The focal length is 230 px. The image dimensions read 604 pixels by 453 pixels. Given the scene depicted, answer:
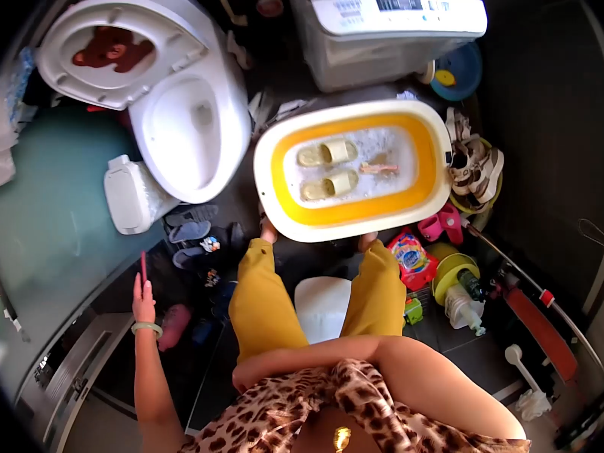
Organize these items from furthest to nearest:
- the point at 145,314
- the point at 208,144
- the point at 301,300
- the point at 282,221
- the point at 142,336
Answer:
the point at 301,300, the point at 282,221, the point at 208,144, the point at 145,314, the point at 142,336

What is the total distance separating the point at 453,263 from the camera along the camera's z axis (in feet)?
2.96

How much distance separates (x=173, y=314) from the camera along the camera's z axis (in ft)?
4.12

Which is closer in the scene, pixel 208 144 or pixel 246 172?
pixel 208 144

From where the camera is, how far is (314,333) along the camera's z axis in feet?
3.59

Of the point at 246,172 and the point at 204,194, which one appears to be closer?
the point at 204,194

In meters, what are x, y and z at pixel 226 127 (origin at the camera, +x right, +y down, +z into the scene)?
(-0.218, -0.280, 0.597)

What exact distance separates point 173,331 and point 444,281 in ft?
4.98

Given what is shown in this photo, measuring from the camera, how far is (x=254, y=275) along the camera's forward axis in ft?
2.13

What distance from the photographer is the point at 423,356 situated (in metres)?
0.23

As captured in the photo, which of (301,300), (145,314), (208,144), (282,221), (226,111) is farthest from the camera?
(301,300)

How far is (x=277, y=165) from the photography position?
2.883 feet

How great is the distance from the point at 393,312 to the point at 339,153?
0.64 metres

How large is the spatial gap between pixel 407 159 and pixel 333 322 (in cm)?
83.1

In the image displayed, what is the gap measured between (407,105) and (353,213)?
1.545 ft

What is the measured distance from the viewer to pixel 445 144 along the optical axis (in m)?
0.72

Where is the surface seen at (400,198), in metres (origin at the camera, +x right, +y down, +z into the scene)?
(0.395, -0.113, 0.870)

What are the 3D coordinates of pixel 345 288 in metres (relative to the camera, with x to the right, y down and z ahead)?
(0.187, 0.274, 0.981)

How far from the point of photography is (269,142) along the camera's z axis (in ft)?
2.67

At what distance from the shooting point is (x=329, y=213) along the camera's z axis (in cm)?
88.8

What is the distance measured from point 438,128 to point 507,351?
91.8cm

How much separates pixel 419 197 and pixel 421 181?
87 millimetres

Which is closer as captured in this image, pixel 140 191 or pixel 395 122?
pixel 140 191
